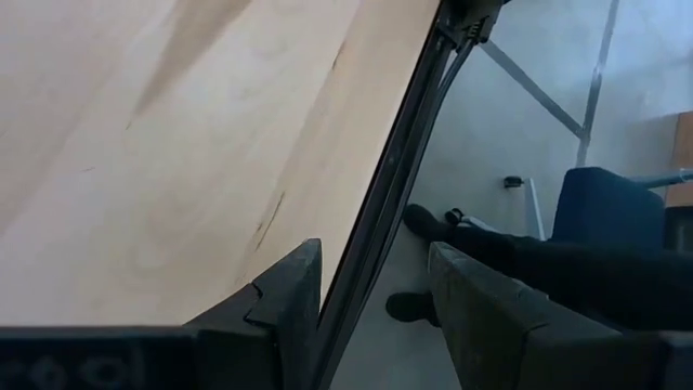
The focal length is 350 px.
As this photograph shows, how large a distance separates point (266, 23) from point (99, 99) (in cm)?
8.9

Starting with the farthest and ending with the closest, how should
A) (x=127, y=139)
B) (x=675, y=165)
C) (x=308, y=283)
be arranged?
(x=675, y=165) > (x=127, y=139) > (x=308, y=283)

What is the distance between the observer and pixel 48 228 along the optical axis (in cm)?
13.9

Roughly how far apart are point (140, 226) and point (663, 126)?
309.8 centimetres

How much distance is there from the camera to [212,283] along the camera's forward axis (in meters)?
0.166

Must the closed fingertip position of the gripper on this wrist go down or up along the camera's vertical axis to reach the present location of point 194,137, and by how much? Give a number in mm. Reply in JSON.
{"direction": "up", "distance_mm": 48}

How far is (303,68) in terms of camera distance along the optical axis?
7.67 inches

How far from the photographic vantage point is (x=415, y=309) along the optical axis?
124.3 centimetres

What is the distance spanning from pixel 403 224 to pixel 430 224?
101mm

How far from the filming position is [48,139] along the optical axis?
140 mm

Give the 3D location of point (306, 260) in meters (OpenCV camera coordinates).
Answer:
(-0.010, 0.016, 0.088)

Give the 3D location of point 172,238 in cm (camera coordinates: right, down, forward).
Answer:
(-8.0, 1.9, 15.9)

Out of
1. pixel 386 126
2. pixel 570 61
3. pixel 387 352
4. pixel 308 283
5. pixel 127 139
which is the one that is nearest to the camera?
pixel 308 283

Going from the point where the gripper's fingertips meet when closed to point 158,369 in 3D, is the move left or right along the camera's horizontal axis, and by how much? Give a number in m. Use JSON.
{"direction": "left", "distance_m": 0.029}

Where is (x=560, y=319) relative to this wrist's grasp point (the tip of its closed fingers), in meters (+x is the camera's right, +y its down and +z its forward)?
(0.028, 0.003, -0.048)

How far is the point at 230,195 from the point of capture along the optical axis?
172 millimetres

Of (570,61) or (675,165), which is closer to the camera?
(570,61)

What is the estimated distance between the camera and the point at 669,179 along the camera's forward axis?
1018 millimetres

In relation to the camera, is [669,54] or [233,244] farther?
[669,54]

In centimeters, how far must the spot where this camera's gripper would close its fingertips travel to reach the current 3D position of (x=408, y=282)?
120.6

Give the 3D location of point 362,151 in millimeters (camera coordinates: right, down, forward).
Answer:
(8, -28, 209)

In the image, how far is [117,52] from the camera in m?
0.153

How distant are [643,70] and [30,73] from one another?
3003mm

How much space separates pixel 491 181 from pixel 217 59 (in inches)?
58.73

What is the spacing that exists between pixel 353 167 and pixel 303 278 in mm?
132

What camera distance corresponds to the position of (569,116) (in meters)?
1.810
